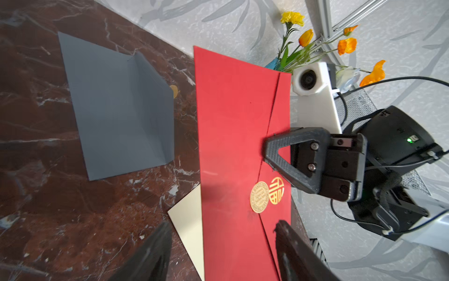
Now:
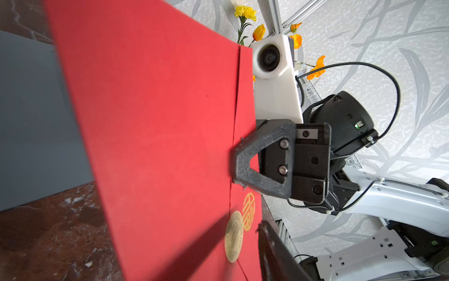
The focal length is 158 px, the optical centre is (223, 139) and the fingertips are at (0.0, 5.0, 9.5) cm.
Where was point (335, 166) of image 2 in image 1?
[389, 182]
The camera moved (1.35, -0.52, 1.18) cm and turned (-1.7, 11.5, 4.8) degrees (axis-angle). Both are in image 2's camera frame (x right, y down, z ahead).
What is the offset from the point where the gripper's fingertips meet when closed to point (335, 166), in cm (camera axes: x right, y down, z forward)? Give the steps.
Same point in image 1: (389, 182)
Lens distortion: small
Corrected for the turn = (389, 182) rotated by (1.7, -11.5, -4.8) degrees = (335, 160)
Disparity in y = 160 − 166 = -6 px, too small to triangulate
Depth ≈ 21.6 cm
Right of the camera ≈ 15.4 cm
Down from the camera ≈ 3.5 cm
Offset = (right, down, depth) − fingertips = (15.4, 3.5, 21.6) − (0.0, 5.0, 9.5) = (15.4, -1.5, 12.1) cm
Between the fingers? no
